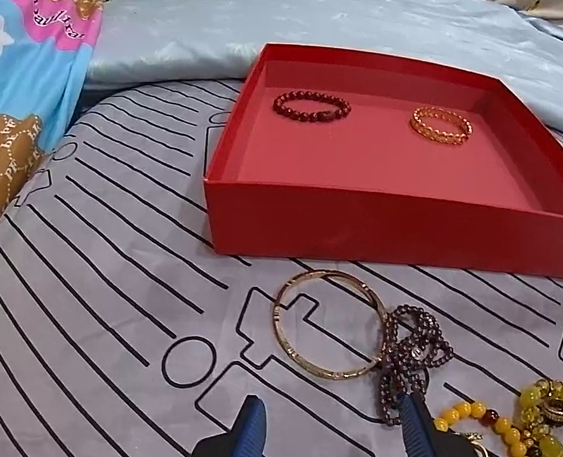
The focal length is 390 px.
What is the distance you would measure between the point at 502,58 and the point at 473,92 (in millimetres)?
212

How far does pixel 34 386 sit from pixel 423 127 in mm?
338

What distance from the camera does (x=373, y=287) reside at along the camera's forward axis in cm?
19.7

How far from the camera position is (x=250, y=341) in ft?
0.57

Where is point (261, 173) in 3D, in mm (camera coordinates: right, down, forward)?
(-14, -38, 267)

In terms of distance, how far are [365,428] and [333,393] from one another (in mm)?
21

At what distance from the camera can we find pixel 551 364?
16.1 cm

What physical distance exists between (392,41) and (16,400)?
1.646 ft

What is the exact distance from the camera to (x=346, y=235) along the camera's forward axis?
7.66 inches

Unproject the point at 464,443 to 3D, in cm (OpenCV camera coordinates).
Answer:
(4.4, 5.1, 7.6)

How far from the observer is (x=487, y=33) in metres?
0.62

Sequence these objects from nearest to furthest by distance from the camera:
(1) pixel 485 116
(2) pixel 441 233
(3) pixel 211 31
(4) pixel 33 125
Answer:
(2) pixel 441 233
(4) pixel 33 125
(1) pixel 485 116
(3) pixel 211 31

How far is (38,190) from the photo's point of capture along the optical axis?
0.26 metres

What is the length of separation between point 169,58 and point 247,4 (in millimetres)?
261

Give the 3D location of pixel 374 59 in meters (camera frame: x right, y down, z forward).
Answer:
(0.085, -0.168, 0.351)

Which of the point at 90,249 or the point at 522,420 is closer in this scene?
the point at 522,420

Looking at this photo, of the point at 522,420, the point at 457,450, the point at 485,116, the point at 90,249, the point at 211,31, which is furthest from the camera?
the point at 211,31

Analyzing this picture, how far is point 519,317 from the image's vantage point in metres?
0.18

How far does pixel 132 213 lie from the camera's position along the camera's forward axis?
23.9 centimetres

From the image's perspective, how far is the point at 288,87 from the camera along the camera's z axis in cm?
37.8

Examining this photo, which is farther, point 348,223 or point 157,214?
point 157,214

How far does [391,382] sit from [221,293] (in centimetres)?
9.4

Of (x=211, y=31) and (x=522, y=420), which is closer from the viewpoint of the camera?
(x=522, y=420)
